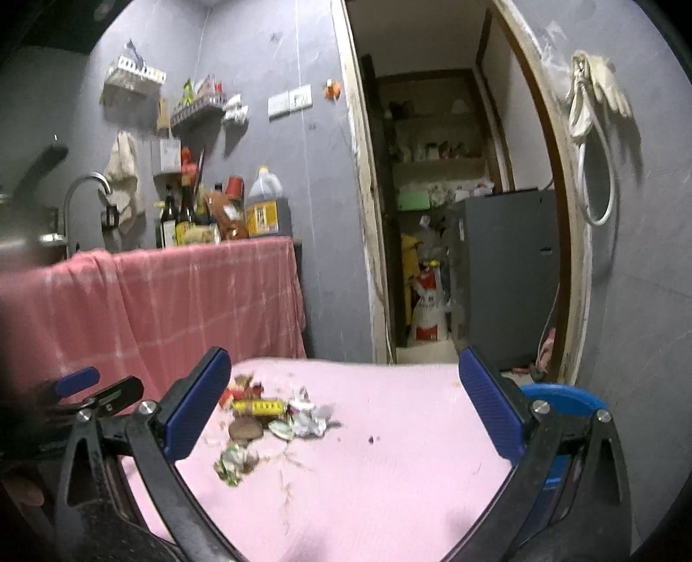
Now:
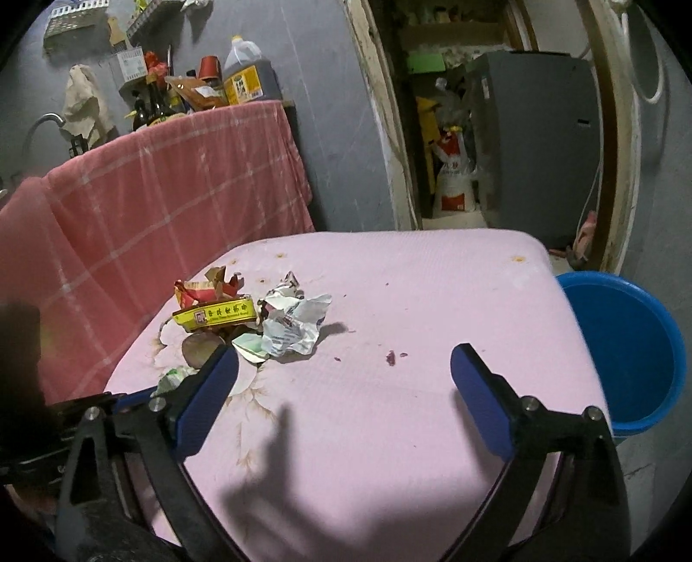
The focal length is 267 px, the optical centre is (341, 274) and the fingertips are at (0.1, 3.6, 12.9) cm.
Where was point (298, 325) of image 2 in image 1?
[315, 419]
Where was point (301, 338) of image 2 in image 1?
[317, 426]
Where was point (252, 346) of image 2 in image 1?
[283, 429]
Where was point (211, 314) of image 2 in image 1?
[256, 407]
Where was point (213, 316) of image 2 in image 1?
[257, 408]
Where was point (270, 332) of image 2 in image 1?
[300, 421]
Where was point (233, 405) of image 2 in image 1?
[272, 462]
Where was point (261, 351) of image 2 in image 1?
[290, 432]
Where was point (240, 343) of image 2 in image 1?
[274, 427]
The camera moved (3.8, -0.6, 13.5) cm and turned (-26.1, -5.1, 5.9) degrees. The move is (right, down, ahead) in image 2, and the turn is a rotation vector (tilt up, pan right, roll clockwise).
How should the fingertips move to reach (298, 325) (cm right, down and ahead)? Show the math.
Same point in image 1: (315, 419)
Lens distortion: significant, but it mostly cancels in the depth
Without the rotation = (315, 419) rotated by (26.1, 5.1, -5.9) degrees = (348, 286)
Shift in x = 348 − 298 = 50 px
Pixels from centre = 348 − 341 = 7 px
Depth = (focal length × move right − pixels from centre × move ahead) ÷ shift = (267 × 3.8 − 7 × 13.5) ÷ 50 = (1014.6 − 94.5) ÷ 50 = 920.1 ÷ 50 = 18.4 cm
Right of the camera = (x − centre x) × depth ÷ focal length = (298 − 341) × 18.4 ÷ 267 = -3.0 cm
Down from the camera = (y − centre y) × depth ÷ focal length = (325 − 274) × 18.4 ÷ 267 = 3.5 cm
Offset = (right, down, depth) − fingertips = (-3.0, 3.5, 18.4) − (0.1, 3.6, 12.9) = (-3.1, -0.1, 5.5) cm
If I closed now, would that point be between the fingertips? no
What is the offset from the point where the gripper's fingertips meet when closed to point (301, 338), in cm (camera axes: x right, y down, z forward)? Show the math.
Same point in image 1: (317, 426)
Lens distortion: significant, but it mostly cancels in the depth
Without the rotation = (317, 426) rotated by (26.1, 5.1, -5.9) degrees = (351, 291)
Shift in x = 351 − 301 = 50 px
Pixels from centre = 351 − 341 = 10 px
Depth = (focal length × move right − pixels from centre × move ahead) ÷ shift = (267 × 3.8 − 10 × 13.5) ÷ 50 = (1014.6 − 135) ÷ 50 = 879.6 ÷ 50 = 17.6 cm
Right of the camera = (x − centre x) × depth ÷ focal length = (301 − 341) × 17.6 ÷ 267 = -2.6 cm
Down from the camera = (y − centre y) × depth ÷ focal length = (338 − 274) × 17.6 ÷ 267 = 4.2 cm
Offset = (right, down, depth) − fingertips = (-2.6, 4.2, 17.6) − (0.1, 3.6, 12.9) = (-2.7, 0.6, 4.7) cm
If I closed now, would that point be between the fingertips? no
